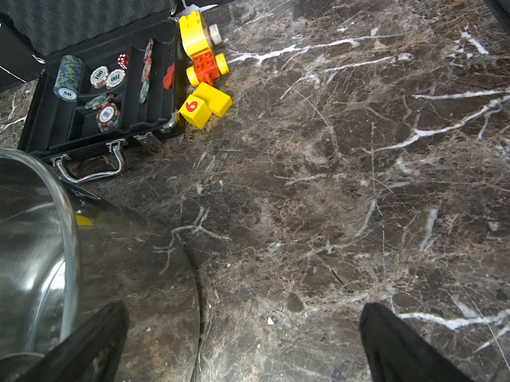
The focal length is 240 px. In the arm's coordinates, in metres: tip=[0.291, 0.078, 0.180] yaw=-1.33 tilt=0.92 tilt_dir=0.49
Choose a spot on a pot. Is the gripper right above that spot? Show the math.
Pot: pixel (69, 215)
Going straight down, the gripper lands at: (292, 299)
Gap right in the picture ≈ -0.108 m
Gap up in the picture ≈ 0.044 m
Picture right, in the arm's axes = (cos(yaw), sin(yaw)) = (cos(-1.33), sin(-1.33)) = (0.238, -0.971)
Picture up, in the arm's axes = (-sin(yaw), cos(yaw)) = (0.971, 0.238)
Move = gap right × picture right + gap up × picture up = -0.108 × (0.238, -0.971) + 0.044 × (0.971, 0.238) = (0.017, 0.115) m
Target = tip + move = (0.291, 0.078) + (0.017, 0.115) = (0.308, 0.193) m
Distance to move = √(0.017² + 0.115²) = 0.116 m
Lined up (within 0.02 m)? 0.116 ≥ 0.02, so no
